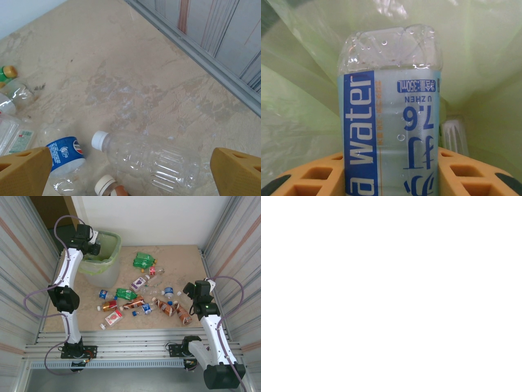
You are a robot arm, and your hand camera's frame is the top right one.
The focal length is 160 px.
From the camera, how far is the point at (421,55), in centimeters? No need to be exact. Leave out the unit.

7

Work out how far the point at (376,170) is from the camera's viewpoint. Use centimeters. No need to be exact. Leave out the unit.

7

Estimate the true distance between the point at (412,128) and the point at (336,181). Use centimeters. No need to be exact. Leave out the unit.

4

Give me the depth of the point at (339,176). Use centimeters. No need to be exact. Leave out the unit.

6

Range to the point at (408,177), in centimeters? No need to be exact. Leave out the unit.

6

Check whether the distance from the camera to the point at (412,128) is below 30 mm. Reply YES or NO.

NO

